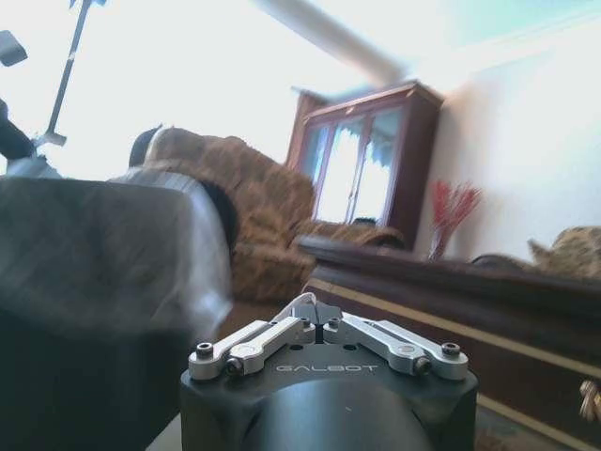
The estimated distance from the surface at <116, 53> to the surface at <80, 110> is 19.6 inches.
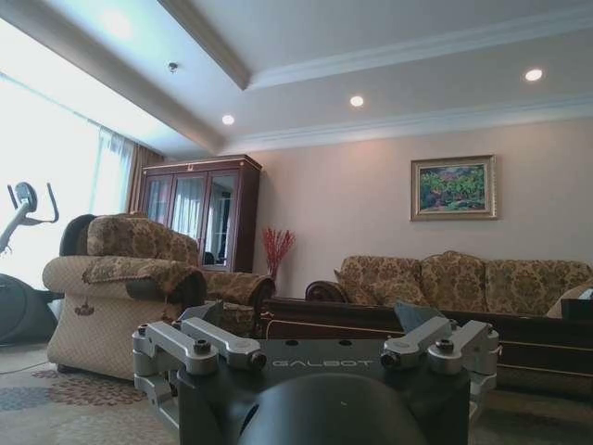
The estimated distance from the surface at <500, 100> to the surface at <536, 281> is 71.3 inches.
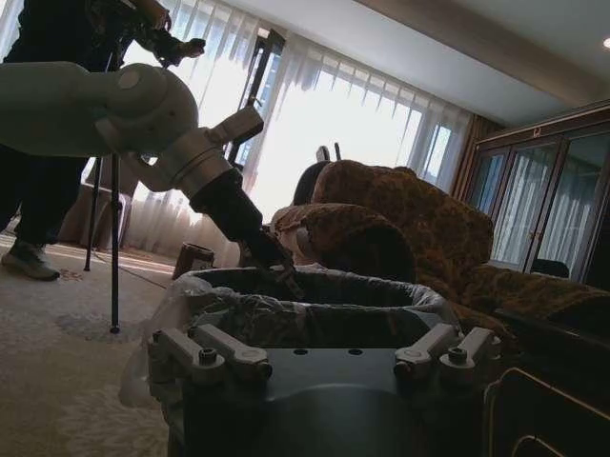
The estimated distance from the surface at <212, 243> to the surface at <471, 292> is 97.6 inches.
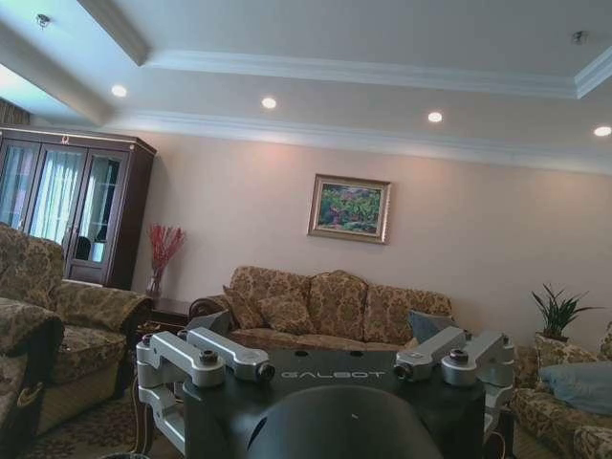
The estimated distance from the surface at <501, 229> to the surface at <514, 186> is 18.1 inches.
